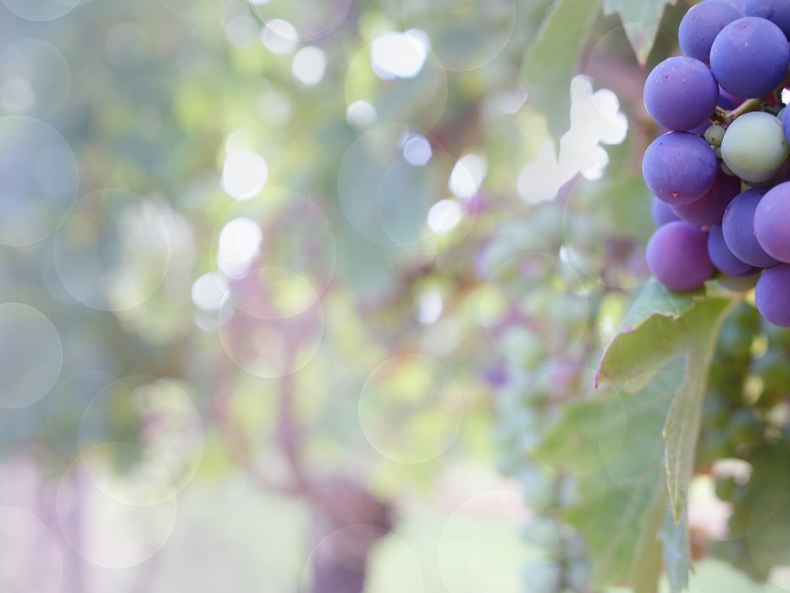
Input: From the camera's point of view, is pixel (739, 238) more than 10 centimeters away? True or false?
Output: True
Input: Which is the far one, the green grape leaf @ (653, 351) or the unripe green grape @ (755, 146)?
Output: The green grape leaf is farther.
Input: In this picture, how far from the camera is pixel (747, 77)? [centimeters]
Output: Pixel (747, 77) sits about 21.2 centimeters away.
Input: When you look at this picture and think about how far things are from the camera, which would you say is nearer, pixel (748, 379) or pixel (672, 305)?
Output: Going with pixel (672, 305).
